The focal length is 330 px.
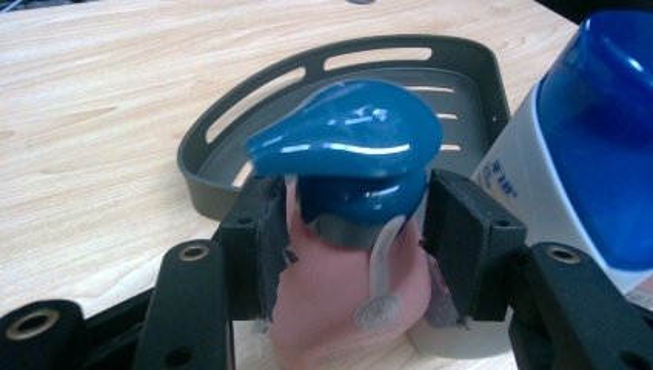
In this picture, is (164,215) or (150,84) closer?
(164,215)

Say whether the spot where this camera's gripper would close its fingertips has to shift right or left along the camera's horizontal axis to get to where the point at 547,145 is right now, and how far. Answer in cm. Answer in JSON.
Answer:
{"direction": "right", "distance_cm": 4.8}

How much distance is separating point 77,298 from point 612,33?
253mm

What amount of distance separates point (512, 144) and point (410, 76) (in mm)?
260

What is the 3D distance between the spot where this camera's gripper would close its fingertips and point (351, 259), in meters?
0.02

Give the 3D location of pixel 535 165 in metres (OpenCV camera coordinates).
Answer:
(0.058, -0.005, 0.091)

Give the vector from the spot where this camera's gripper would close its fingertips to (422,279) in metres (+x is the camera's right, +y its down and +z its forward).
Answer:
(0.023, 0.026, 0.002)

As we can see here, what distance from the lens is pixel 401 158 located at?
0.08 metres

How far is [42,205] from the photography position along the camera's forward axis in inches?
8.60

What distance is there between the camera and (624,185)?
0.251 feet

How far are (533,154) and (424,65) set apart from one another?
0.28 meters

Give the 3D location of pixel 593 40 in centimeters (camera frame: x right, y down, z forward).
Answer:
(6.2, -3.3, 7.7)

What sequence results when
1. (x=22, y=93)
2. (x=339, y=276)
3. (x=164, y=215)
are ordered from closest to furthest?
(x=339, y=276) < (x=164, y=215) < (x=22, y=93)

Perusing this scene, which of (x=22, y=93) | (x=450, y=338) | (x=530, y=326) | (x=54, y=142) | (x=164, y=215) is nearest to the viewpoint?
(x=530, y=326)

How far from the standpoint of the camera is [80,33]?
340mm

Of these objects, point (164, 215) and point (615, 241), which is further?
point (164, 215)

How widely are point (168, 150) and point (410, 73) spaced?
241 mm

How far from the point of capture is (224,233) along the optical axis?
72 millimetres

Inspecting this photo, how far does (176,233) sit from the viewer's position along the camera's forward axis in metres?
0.22

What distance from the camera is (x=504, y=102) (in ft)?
0.88

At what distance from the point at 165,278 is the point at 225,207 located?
0.486ft

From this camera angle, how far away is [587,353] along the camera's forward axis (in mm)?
46

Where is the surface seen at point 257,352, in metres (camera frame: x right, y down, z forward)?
(-0.036, 0.090, 0.179)

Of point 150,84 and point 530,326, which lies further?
point 150,84

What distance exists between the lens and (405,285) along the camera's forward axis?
116mm

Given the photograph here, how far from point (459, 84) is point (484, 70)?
0.03 metres

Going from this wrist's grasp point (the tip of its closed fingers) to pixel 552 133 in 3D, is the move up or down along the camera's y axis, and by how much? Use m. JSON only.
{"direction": "up", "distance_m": 0.020}
